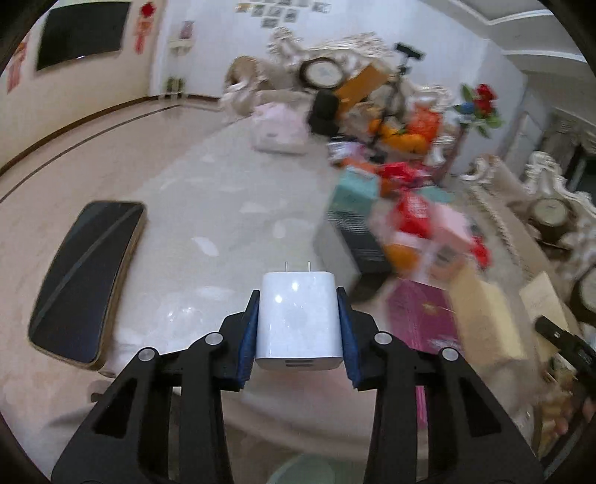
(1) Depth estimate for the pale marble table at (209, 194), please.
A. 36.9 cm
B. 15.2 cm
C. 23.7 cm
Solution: C. 23.7 cm
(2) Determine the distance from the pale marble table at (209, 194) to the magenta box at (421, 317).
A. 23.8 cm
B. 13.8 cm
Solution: A. 23.8 cm
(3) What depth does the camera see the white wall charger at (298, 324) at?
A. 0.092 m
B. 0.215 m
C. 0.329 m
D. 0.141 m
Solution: A. 0.092 m
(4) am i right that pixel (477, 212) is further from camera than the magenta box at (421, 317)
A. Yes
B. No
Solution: A. Yes
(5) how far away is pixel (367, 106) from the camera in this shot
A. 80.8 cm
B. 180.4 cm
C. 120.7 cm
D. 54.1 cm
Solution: A. 80.8 cm
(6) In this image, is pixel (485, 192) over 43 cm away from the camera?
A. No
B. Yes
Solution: B. Yes
